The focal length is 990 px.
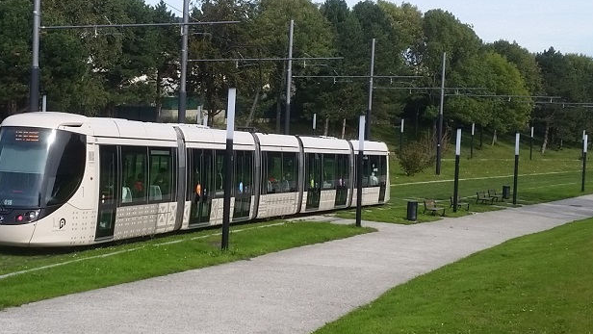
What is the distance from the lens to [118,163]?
822 inches

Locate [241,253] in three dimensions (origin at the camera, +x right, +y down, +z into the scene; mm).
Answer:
(-1148, 1787, 20487)

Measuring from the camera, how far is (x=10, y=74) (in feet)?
193

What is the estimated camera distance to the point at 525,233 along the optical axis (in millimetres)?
30756

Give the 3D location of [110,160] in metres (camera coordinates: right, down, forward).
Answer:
(-3.90, -0.14, 20.49)

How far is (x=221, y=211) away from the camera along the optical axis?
26.9 metres

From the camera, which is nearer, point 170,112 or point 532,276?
point 532,276

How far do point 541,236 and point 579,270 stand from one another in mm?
11548

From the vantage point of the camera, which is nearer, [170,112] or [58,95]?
[58,95]

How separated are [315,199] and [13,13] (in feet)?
106

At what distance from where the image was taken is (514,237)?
2903 centimetres

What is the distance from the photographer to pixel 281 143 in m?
30.8

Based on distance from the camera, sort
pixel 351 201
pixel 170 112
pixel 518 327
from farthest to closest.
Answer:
pixel 170 112
pixel 351 201
pixel 518 327

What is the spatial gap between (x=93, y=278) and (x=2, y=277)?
55.8 inches

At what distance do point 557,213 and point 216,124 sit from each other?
131ft

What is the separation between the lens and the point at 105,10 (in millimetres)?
73950

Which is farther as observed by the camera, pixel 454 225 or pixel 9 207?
pixel 454 225

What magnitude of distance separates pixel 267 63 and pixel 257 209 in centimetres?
4694

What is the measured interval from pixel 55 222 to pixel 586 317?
10702 millimetres

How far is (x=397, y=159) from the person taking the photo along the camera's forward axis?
71540 mm

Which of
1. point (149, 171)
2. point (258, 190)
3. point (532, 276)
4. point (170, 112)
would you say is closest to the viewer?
point (532, 276)

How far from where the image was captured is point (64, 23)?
68187 mm

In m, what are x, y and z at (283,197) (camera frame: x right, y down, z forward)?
(-0.42, 0.96, 31.03)
